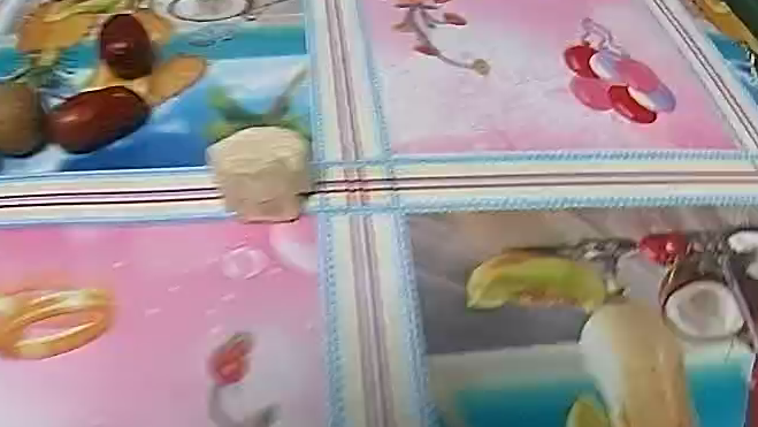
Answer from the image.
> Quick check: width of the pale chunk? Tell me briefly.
The pale chunk is roughly 2.6cm across.
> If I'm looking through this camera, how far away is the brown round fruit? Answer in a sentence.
In camera coordinates, the brown round fruit has a depth of 20.1cm.
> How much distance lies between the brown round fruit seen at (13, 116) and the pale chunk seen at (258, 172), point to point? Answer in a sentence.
The brown round fruit and the pale chunk are 8.1cm apart.
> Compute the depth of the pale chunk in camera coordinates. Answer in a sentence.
From where the picture was taken, the pale chunk is about 17.8cm away.
